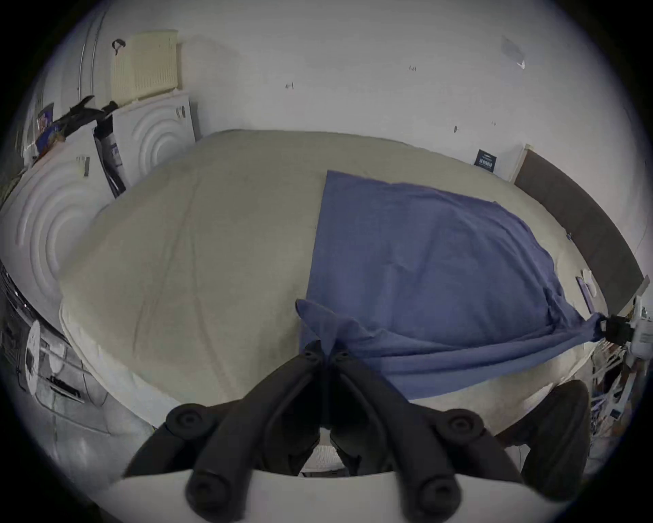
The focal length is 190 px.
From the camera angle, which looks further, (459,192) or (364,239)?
(459,192)

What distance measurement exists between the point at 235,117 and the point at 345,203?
109.6 cm

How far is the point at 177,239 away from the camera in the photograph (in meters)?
0.255

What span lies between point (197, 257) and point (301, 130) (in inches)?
39.92

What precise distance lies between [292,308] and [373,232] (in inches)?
6.60

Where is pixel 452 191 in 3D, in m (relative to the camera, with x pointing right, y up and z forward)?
(0.368, 0.208, 0.464)

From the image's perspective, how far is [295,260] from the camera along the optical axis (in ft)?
0.797

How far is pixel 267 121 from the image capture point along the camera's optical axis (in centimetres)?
88.8

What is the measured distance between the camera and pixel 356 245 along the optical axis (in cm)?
26.3

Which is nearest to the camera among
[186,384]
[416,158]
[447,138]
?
[186,384]

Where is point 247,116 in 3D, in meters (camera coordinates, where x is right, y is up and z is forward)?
(-0.468, 0.859, 0.863)

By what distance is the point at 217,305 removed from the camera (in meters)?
0.192

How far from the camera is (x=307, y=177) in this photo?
409mm

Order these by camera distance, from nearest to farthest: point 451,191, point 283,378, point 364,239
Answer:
point 283,378, point 364,239, point 451,191

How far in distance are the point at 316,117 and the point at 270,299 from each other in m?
1.068

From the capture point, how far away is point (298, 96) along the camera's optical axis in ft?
2.578

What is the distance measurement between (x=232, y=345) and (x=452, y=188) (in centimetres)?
64.9

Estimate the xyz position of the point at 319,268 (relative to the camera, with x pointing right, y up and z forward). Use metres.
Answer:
(-0.009, -0.008, 0.232)

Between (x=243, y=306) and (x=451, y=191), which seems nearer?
(x=243, y=306)

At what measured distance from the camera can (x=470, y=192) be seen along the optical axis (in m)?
0.492

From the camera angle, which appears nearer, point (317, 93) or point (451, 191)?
point (451, 191)

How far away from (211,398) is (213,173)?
0.510 metres

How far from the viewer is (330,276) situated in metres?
0.223
